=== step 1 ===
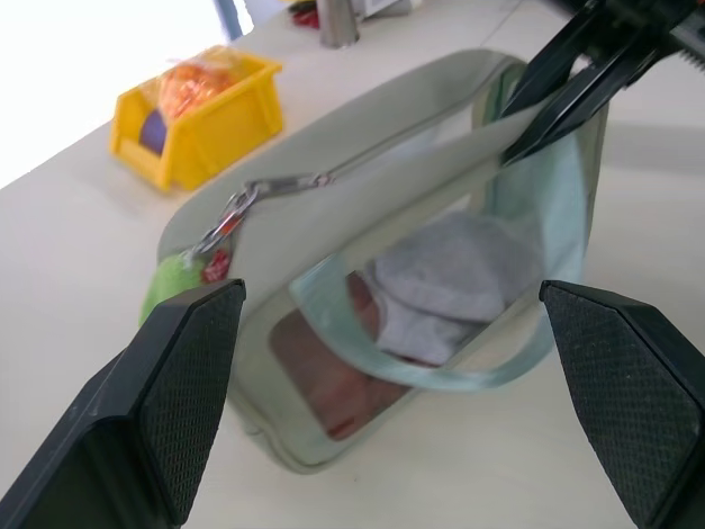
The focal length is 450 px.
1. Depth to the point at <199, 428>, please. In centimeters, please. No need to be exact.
8 centimetres
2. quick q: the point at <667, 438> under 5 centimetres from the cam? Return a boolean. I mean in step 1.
false
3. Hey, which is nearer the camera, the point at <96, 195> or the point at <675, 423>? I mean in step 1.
the point at <675, 423>
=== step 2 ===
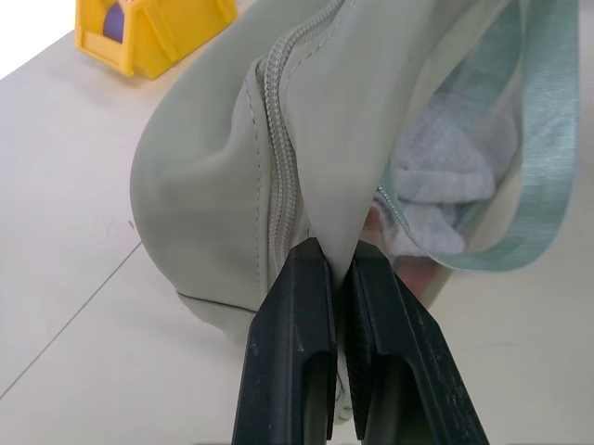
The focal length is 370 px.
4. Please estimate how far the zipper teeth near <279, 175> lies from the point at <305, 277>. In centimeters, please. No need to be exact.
4 centimetres
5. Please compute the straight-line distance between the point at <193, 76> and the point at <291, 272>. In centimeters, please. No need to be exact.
8 centimetres
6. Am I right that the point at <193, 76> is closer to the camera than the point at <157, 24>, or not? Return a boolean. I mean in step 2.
true
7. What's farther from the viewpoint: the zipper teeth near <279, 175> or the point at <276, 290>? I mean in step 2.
the zipper teeth near <279, 175>
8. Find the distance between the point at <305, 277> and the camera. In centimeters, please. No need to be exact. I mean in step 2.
7 centimetres
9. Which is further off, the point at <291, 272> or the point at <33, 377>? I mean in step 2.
the point at <33, 377>
